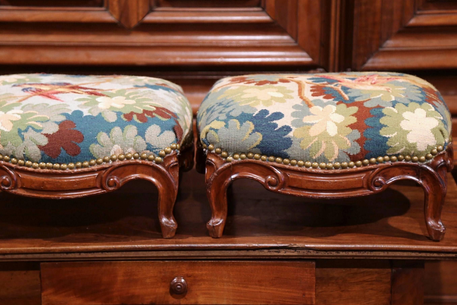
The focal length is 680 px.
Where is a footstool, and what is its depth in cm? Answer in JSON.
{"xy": [326, 137], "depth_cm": 93.0}
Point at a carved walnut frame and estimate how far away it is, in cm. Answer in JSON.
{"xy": [326, 183], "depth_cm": 95.0}
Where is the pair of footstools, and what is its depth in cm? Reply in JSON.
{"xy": [227, 142], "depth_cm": 95.5}
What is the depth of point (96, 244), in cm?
99.0
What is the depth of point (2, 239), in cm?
101.7
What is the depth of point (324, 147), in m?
0.931
